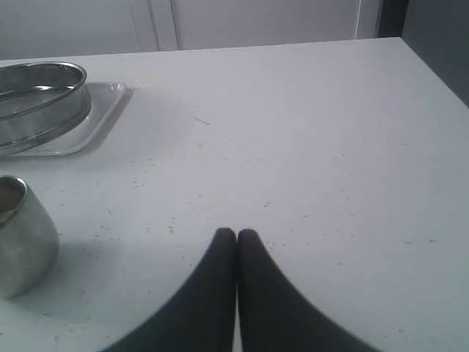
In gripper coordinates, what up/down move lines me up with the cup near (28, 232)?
Shift 7.8 centimetres down.
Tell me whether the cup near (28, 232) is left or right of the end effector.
Left, I think.
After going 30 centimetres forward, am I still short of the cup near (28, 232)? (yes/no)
No
